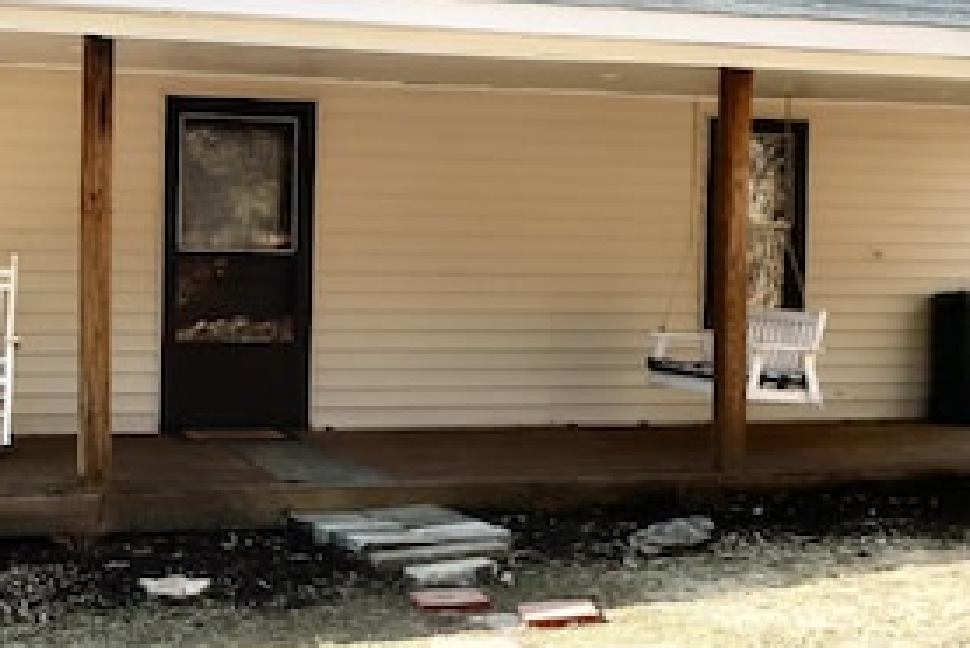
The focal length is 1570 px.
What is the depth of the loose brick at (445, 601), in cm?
585.5
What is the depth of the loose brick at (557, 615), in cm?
567.6
